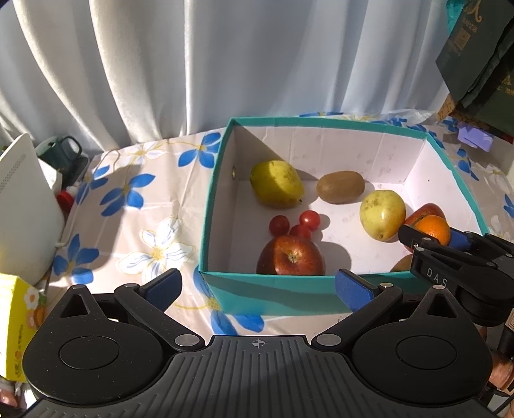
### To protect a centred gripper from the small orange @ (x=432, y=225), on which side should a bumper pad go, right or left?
Right

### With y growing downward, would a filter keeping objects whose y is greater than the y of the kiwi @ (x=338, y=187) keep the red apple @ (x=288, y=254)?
Yes

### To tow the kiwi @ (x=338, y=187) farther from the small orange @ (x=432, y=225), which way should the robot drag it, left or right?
Left

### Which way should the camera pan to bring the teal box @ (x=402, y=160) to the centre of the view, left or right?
Right

